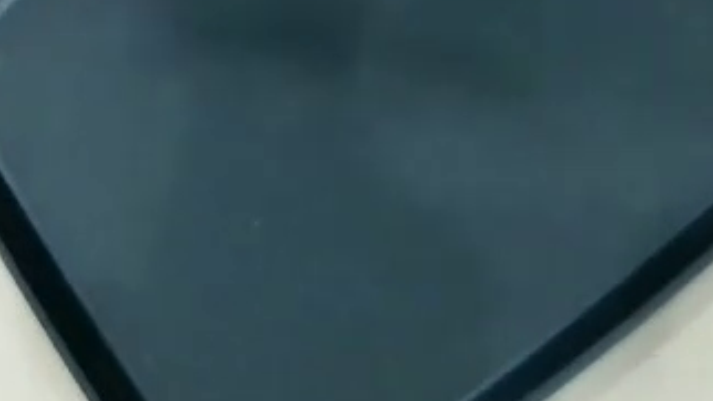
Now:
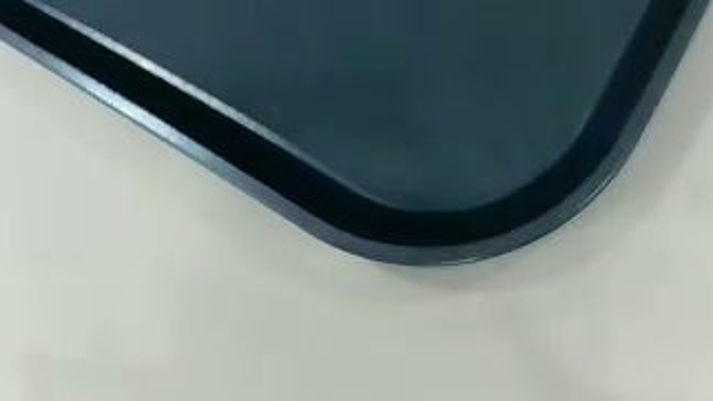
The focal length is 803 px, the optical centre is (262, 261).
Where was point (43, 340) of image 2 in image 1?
out of view
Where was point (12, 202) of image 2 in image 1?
out of view
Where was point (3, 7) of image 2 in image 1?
out of view
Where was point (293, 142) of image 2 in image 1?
out of view
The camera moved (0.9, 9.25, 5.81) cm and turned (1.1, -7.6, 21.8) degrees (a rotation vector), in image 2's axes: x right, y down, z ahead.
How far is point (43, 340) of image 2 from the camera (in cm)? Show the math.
In image 1: out of view, so can't triangulate
Estimated depth ≈ 25.2 cm
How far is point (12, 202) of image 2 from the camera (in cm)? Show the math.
In image 1: out of view, so can't triangulate
Estimated depth ≈ 26.1 cm
